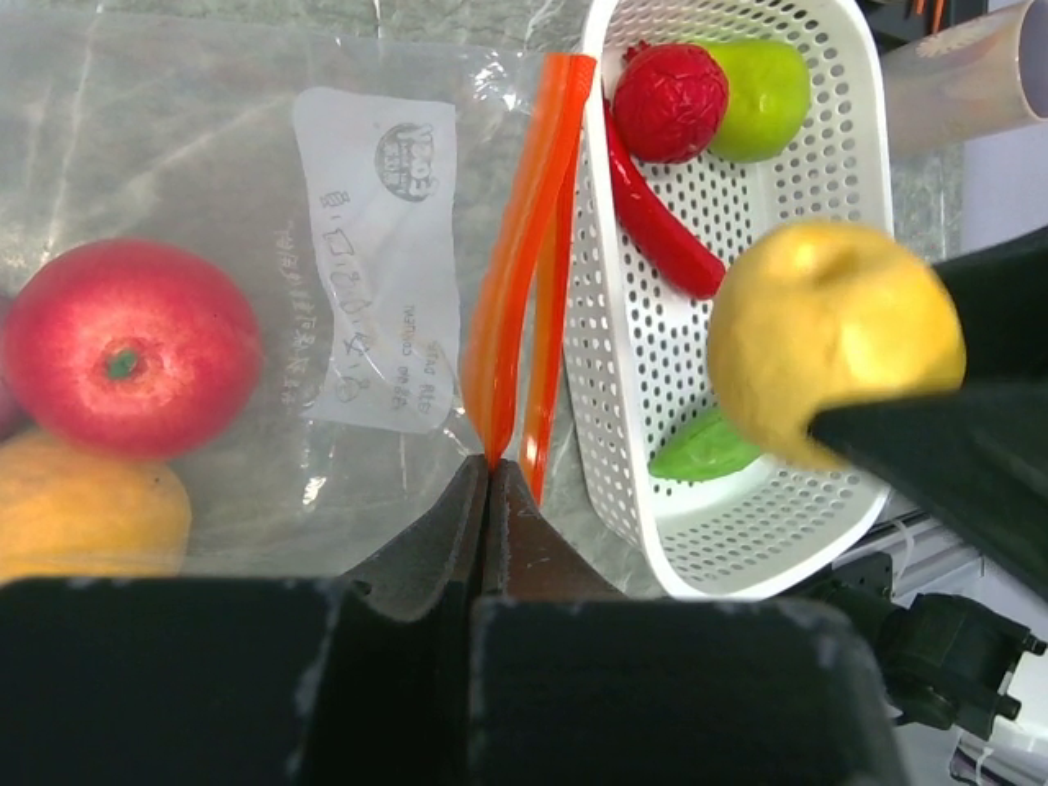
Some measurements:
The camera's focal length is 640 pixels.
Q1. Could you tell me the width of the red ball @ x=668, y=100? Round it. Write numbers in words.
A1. Six centimetres.

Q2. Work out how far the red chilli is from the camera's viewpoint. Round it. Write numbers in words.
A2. Thirty-nine centimetres.

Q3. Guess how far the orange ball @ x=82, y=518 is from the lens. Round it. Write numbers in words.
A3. Twenty-two centimetres.

